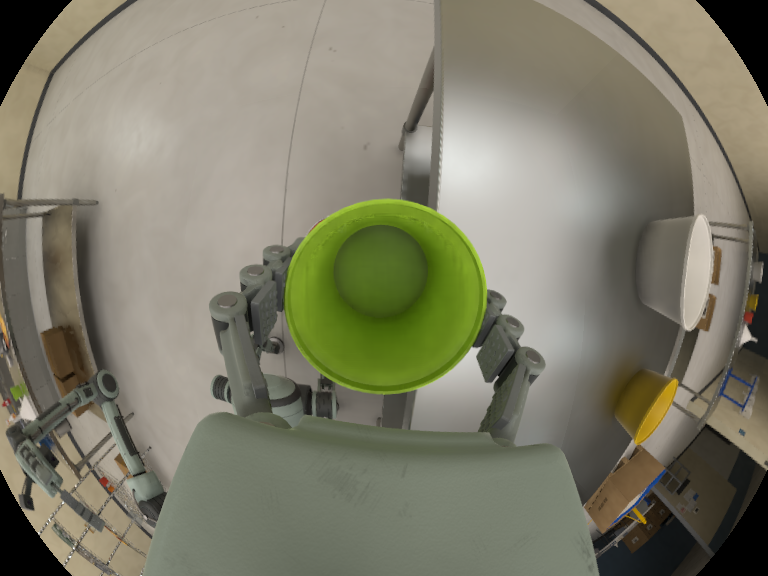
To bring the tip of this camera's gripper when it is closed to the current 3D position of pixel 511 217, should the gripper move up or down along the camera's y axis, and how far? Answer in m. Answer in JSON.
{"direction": "up", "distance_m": 0.071}

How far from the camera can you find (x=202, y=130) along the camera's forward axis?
0.93 meters

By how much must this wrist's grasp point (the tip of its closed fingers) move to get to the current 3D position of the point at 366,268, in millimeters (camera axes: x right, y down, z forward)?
(-15, -9, 50)

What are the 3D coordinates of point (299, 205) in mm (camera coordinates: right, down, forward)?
(-377, -368, 1060)

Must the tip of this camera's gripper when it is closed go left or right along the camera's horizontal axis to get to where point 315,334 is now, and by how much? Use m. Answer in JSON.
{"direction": "left", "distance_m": 0.039}

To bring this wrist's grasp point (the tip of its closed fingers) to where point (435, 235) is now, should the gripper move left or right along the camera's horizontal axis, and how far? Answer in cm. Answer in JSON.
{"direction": "right", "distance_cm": 2.6}

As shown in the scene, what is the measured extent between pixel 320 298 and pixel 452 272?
0.08m

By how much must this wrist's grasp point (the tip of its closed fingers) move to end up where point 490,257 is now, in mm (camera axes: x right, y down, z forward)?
(113, -26, 109)

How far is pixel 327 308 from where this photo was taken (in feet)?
0.55

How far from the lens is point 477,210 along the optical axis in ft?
0.81

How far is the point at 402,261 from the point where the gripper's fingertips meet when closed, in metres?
0.05

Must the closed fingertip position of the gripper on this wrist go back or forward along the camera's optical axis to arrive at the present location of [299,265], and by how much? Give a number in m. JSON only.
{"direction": "back", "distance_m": 0.033}

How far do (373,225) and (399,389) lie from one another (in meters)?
0.12

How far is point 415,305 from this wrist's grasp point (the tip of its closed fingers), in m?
0.06

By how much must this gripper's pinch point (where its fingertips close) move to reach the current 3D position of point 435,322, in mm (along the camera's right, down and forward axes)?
(32, 29, 13)

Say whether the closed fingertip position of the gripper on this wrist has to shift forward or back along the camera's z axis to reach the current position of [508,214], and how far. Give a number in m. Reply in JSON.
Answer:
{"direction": "forward", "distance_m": 0.100}

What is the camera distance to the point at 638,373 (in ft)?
1.05

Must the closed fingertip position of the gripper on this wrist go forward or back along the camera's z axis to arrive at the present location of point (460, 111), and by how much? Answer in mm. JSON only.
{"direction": "forward", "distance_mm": 74}

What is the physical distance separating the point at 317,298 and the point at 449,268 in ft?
0.27

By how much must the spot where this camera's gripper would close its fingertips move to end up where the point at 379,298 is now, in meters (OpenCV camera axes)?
(-0.005, 0.015, 0.057)
